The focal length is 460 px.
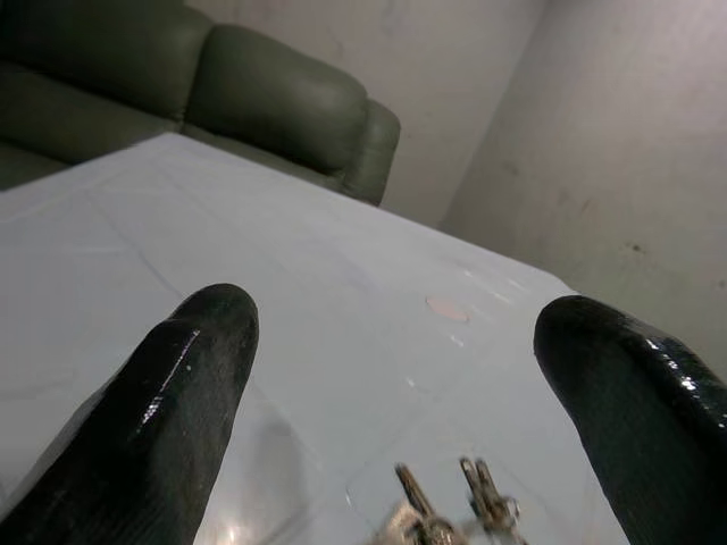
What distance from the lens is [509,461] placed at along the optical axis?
27.2 centimetres

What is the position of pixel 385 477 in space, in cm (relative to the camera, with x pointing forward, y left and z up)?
(21.8, -0.6, -9.7)

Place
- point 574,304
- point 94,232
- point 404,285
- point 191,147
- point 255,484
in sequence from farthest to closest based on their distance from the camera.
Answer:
point 191,147
point 404,285
point 94,232
point 255,484
point 574,304

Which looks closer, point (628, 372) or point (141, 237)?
point (628, 372)

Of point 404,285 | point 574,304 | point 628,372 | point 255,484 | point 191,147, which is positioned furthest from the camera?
point 191,147

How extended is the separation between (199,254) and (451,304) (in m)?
0.268

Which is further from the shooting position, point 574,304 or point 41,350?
point 41,350

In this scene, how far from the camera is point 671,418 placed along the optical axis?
63 millimetres

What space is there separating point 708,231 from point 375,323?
0.810 meters

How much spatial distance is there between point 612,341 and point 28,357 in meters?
0.221

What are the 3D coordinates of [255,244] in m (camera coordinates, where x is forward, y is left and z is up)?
(0.427, 0.108, 0.024)

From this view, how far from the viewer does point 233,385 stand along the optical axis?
87mm

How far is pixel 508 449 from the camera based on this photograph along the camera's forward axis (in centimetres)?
28.4

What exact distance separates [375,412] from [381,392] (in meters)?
0.024

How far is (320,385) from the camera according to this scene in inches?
10.43

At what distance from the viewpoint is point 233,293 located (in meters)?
0.093

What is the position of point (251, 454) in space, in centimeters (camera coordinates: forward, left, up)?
(19.6, 5.1, -7.8)

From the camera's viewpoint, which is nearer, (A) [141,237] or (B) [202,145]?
(A) [141,237]

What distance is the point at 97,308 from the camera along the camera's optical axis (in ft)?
0.800

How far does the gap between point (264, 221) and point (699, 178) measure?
2.882 ft

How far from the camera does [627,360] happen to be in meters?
0.073

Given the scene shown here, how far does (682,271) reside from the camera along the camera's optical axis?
0.891 m

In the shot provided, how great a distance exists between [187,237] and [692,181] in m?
0.974
